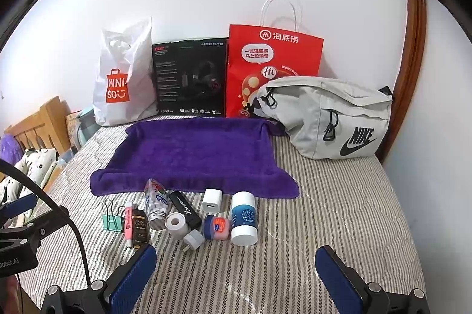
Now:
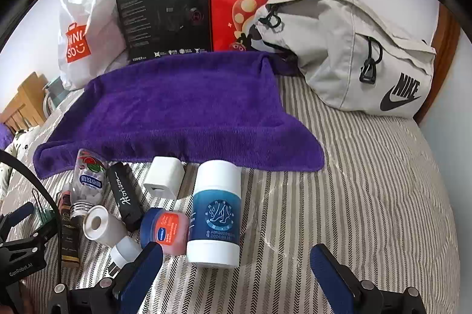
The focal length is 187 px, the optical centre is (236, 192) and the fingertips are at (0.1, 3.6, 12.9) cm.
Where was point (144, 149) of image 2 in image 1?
[197, 184]
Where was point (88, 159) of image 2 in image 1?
[157, 186]
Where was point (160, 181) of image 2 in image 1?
[213, 201]
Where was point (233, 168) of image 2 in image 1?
[251, 195]
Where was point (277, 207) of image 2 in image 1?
[273, 216]
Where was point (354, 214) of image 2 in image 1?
[318, 219]
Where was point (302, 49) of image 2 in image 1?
[287, 121]
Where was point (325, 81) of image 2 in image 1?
[302, 141]
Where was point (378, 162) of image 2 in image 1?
[336, 190]
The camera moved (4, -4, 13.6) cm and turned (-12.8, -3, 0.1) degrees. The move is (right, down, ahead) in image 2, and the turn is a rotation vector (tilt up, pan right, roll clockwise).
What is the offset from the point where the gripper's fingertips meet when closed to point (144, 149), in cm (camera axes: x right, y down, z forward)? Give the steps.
Match in image 1: (197, 184)
Lens distortion: too large to triangulate
Depth by eye ~ 16.0 cm
Right of the camera ~ -8.8 cm
Down from the camera ~ -4.1 cm
Offset = (right, down, depth) - fingertips = (-8.8, -4.1, 16.0) - (0.1, 3.6, 12.9) = (-8.9, -7.7, 3.1) cm
Between the fingers? no
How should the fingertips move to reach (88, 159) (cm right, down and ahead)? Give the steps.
Match in image 1: (157, 186)
Lens distortion: too large to triangulate
Depth by eye ~ 14.7 cm
Right of the camera ~ -15.4 cm
Down from the camera ~ -3.4 cm
Offset = (right, down, depth) - fingertips = (-15.4, -3.4, 14.7) - (0.1, 3.6, 12.9) = (-15.5, -7.0, 1.8) cm
Between the fingers? no
